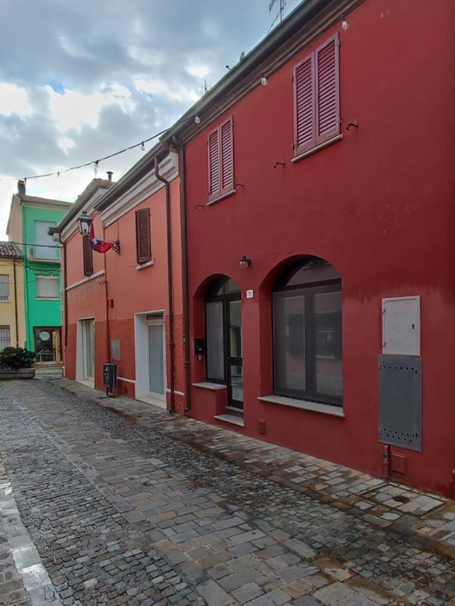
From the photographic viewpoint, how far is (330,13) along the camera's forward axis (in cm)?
534

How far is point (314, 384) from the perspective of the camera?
5906mm

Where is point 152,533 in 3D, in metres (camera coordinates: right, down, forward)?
(-0.60, 1.88, 3.60)

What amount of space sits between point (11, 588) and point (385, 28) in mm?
5850

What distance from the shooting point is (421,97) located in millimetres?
4309

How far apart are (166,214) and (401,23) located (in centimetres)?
587

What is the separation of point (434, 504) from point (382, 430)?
3.05 ft

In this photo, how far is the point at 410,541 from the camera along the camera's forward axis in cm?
314

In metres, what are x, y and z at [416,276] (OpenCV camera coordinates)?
(1.87, -0.26, 4.28)

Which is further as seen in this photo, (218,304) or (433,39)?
(218,304)

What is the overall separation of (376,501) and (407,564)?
1119 mm

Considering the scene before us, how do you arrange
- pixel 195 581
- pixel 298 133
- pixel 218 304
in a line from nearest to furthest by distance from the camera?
pixel 195 581 < pixel 298 133 < pixel 218 304

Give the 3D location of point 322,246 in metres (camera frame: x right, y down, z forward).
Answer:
(1.16, -0.67, 5.41)

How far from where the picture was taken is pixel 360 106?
495 centimetres

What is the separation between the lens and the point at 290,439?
5931 mm

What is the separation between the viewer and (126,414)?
30.6 ft

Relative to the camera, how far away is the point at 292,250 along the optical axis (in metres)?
5.93

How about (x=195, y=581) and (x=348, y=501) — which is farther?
(x=348, y=501)

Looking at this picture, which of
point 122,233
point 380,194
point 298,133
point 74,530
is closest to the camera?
point 74,530

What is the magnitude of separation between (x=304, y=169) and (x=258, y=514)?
13.4 feet

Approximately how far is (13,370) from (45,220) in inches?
470

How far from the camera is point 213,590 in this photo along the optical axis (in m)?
2.70

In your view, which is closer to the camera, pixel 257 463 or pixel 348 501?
pixel 348 501
